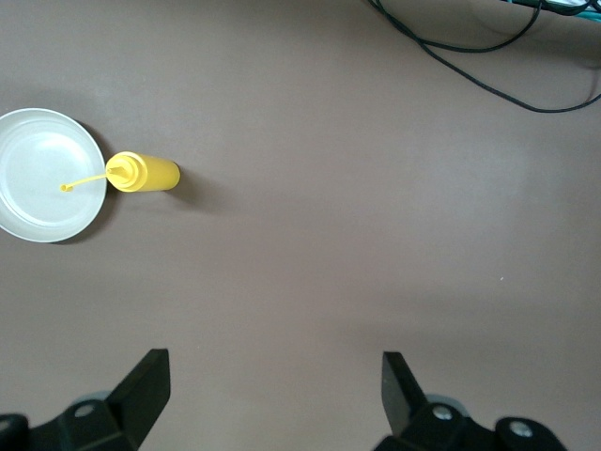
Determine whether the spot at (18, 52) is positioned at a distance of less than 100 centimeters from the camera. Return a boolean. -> true
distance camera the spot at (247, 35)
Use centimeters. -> 54.5 centimeters
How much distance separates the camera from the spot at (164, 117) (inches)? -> 21.8 inches
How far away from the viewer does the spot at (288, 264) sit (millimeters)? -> 585 millimeters
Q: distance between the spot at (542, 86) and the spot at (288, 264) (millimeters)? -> 487 millimeters
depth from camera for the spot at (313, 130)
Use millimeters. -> 562 millimeters
